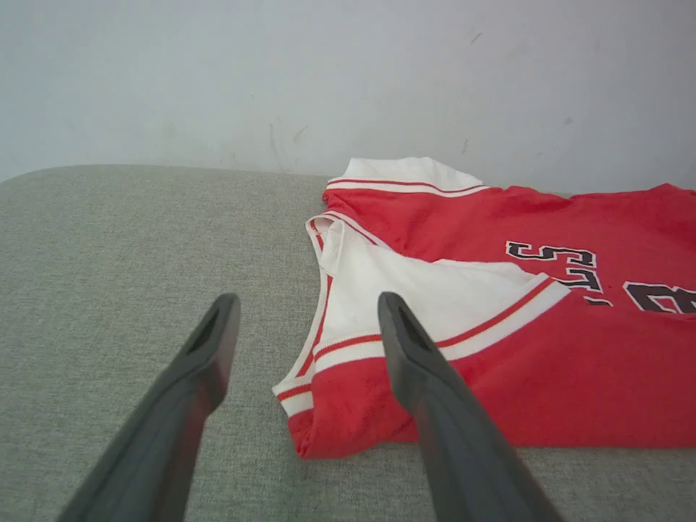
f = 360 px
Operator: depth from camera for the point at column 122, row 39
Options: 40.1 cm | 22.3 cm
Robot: 40.1 cm
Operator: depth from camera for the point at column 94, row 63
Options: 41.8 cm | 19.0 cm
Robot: 41.8 cm
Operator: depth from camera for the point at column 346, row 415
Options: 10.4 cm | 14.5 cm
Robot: 14.5 cm
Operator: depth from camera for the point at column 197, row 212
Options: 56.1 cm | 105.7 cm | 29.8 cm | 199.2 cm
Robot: 29.8 cm
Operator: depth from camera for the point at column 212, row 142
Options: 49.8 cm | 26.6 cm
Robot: 49.8 cm
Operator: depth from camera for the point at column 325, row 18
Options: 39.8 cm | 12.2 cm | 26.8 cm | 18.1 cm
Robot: 39.8 cm
